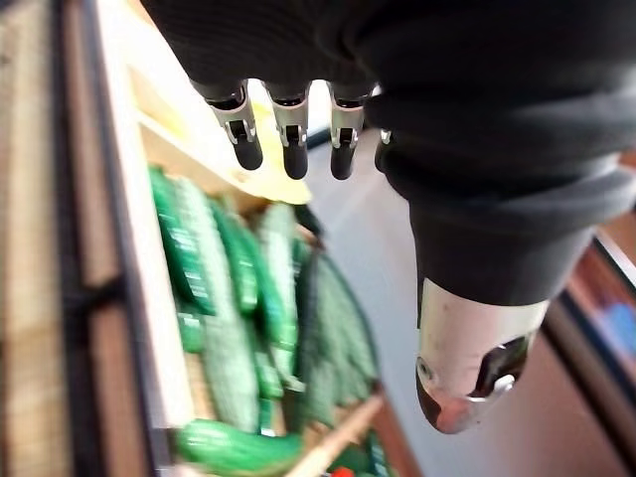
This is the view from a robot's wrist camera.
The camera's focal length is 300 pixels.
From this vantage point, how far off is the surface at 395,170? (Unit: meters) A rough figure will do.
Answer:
0.07
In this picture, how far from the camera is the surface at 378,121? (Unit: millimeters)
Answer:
61
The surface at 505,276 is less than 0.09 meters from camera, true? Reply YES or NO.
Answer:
YES
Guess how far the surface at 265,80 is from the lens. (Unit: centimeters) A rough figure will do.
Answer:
9
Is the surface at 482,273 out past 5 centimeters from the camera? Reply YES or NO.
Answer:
YES
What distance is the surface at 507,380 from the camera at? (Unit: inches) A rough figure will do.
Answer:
3
